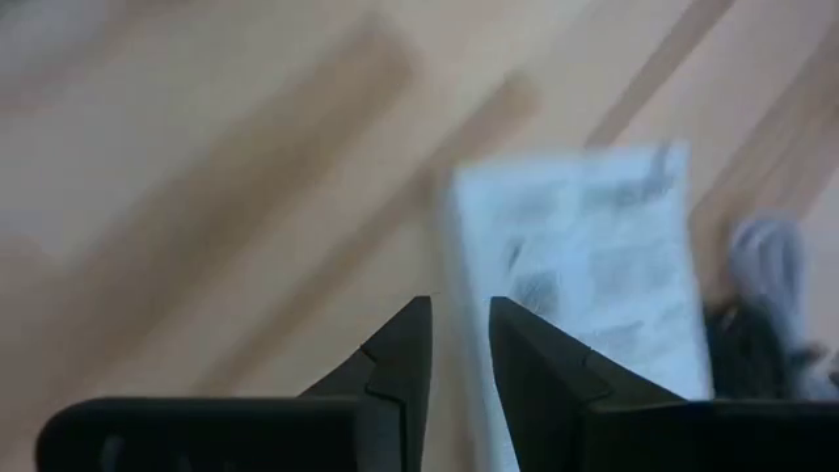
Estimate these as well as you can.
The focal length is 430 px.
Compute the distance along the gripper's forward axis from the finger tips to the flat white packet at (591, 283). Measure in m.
0.03 metres

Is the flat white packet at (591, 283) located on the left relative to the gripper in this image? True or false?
False

